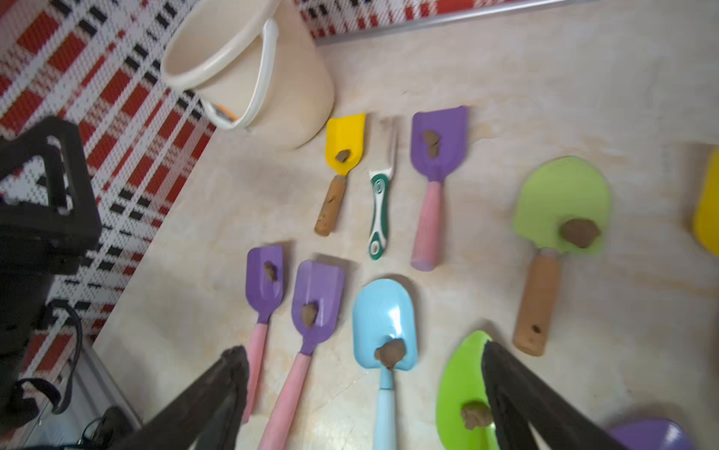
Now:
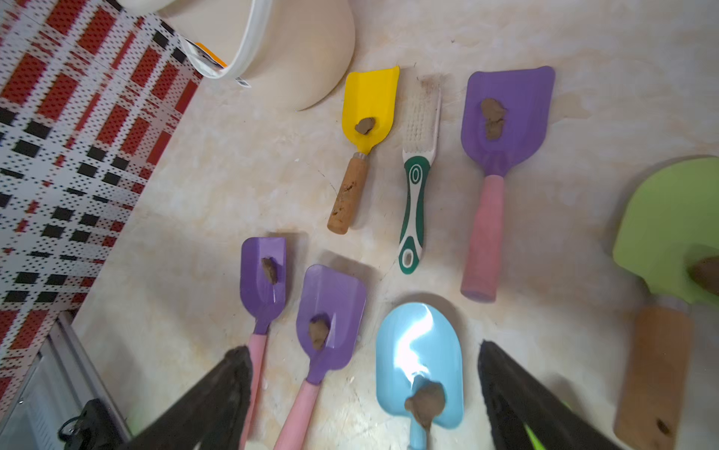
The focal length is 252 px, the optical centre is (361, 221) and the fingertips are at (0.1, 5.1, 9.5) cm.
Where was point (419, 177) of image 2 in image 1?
[382, 188]
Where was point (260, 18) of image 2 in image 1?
[262, 87]
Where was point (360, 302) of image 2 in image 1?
[340, 286]
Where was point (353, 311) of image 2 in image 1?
[335, 294]
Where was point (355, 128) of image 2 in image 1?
[335, 158]
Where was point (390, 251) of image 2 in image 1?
[363, 246]
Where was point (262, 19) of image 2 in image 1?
[264, 88]
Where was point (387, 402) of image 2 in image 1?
[362, 359]
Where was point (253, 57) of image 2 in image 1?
[257, 112]
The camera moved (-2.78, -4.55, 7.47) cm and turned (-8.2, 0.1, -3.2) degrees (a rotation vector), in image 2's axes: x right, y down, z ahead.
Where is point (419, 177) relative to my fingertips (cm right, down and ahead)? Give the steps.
Match in image 1: (382, 188)
Lens distortion: small
Corrected for the turn = (382, 188) rotated by (8.2, -0.1, 3.2) degrees = (385, 152)
Shift in x = 385 - 419 = -34 px
Pixels from centre = 385 - 361 = 24 px
Depth = (focal length × move right - pixels from centre × move ahead) / shift = (252 × (-2.78) - 24 × 7.47) / (-34) = (-700.56 - 179.28) / (-34) = -879.84 / (-34) = 25.9 cm
Right of the camera ≈ 5.9 cm
Down from the camera ≈ -4.2 cm
Offset = (right, down, depth) - fingertips = (5.9, -4.2, 25.9) - (0.1, 5.1, 9.5) = (5.8, -9.3, 16.4) cm
Between the fingers? no
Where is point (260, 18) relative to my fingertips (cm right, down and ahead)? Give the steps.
Match in image 1: (262, 87)
Lens distortion: small, but non-square pixels can throw off triangulation
Depth ≈ 21.3 cm
Right of the camera ≈ -8.7 cm
Down from the camera ≈ -16.0 cm
Offset = (right, down, depth) - fingertips = (-8.7, -16.0, 21.3) - (0.1, 5.1, 9.5) = (-8.8, -21.1, 11.8) cm
Between the fingers? no
